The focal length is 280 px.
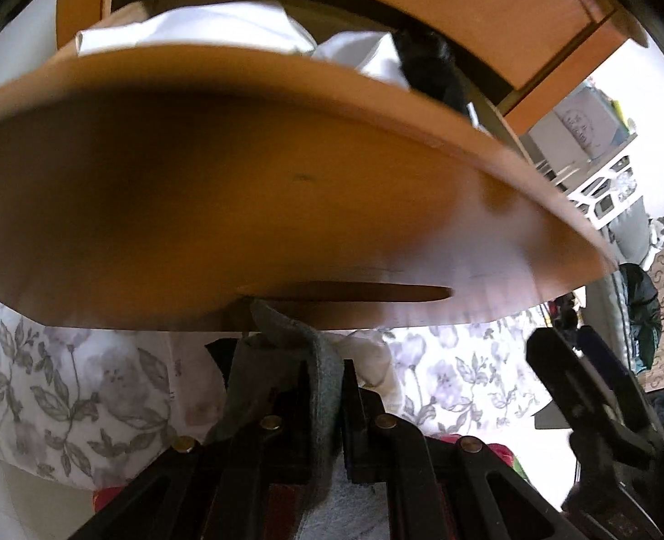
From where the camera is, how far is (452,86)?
4.78 inches

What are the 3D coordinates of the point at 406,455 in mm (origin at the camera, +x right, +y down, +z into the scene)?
(19, 46, 57)

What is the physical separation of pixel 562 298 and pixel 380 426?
79.4cm

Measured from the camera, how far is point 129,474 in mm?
161

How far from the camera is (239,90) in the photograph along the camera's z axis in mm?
30

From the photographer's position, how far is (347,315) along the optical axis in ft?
0.476

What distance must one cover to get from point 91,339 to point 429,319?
31.8 cm

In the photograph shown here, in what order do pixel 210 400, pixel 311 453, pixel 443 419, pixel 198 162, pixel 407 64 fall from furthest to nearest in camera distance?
1. pixel 443 419
2. pixel 210 400
3. pixel 407 64
4. pixel 311 453
5. pixel 198 162

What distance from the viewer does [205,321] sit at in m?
0.123

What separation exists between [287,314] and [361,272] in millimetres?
49

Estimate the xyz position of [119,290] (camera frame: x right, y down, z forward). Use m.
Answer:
(-0.073, 0.005, 0.075)

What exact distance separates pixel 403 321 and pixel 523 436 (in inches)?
18.20

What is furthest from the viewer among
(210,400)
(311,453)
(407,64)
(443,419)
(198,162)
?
(443,419)

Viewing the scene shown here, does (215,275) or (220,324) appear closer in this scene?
(215,275)

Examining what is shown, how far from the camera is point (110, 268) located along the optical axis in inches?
2.42

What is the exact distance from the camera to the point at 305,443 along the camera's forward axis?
6.7 cm

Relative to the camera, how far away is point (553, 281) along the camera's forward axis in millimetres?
135

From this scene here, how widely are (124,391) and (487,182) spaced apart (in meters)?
0.308

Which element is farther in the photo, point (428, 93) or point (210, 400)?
point (210, 400)

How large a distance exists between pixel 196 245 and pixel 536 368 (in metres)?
0.127

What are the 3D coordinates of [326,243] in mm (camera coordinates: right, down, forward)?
(-1, -7, 71)

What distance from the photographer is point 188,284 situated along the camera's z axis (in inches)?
3.25

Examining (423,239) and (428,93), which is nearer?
(423,239)
